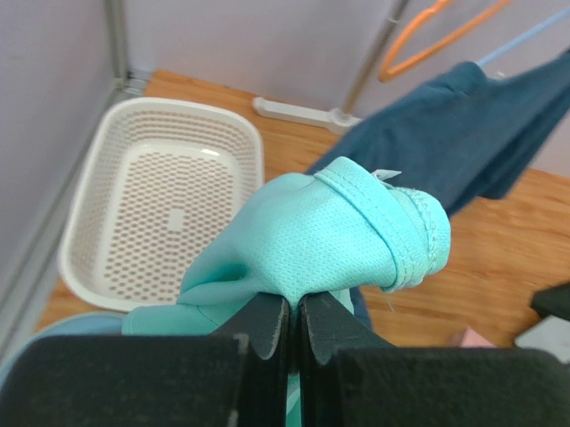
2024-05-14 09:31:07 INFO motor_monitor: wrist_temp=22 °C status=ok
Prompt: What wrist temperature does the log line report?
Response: 22 °C

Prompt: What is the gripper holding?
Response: a light turquoise piece of clothing

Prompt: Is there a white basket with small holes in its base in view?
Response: yes

Prompt: How far is point [316, 102] located from the teal t-shirt at [332, 231]? Tell me briefly.
Response: Approximately 77.1 cm.

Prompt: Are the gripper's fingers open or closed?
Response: closed on the fabric

Prompt: Is the teal t-shirt at [332, 231] in front of point [305, 19], as seen from the camera?
Response: yes

Prompt: Distance, point [175, 246] to point [305, 19]? Tell me briefly.
Response: My estimate is 46.0 cm.

